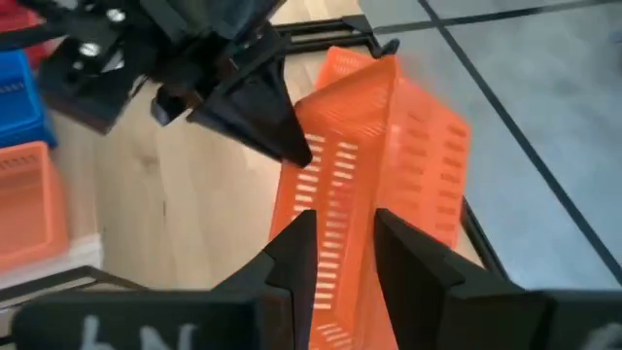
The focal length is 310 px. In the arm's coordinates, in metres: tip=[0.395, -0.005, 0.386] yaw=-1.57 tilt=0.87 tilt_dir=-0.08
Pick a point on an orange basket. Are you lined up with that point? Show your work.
Orange basket: pixel (33, 208)
Where the gripper would land if lowered straight down: (289, 316)
Error right in the image ≈ -0.281 m
Error up in the image ≈ 0.086 m
Image right, in the arm's axes = (cos(yaw), sin(yaw)) = (cos(-1.57), sin(-1.57)) = (0.001, -1.000)
Image up, in the arm's axes = (-sin(yaw), cos(yaw)) = (1.000, 0.001)
Move = error right · image right + error up · image up = -0.281 · (0.001, -1.000) + 0.086 · (1.000, 0.001) = (0.086, 0.281) m
Target = tip + move = (0.395, -0.005) + (0.086, 0.281) = (0.481, 0.276) m
Length of the move = √(0.086² + 0.281²) = 0.294 m
Lined up (within 0.02 m)? 0.294 ≥ 0.02, so no
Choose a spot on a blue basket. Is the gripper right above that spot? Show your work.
Blue basket: pixel (16, 103)
Where the gripper would land if lowered straight down: (289, 316)
Error right in the image ≈ -0.333 m
Error up in the image ≈ 0.205 m
Image right, in the arm's axes = (cos(yaw), sin(yaw)) = (cos(-1.57), sin(-1.57)) = (0.001, -1.000)
Image up, in the arm's axes = (-sin(yaw), cos(yaw)) = (1.000, 0.001)
Move = error right · image right + error up · image up = -0.333 · (0.001, -1.000) + 0.205 · (1.000, 0.001) = (0.205, 0.333) m
Target = tip + move = (0.395, -0.005) + (0.205, 0.333) = (0.600, 0.328) m
Length of the move = √(0.205² + 0.333²) = 0.391 m
Lined up (within 0.02 m)? 0.391 ≥ 0.02, so no
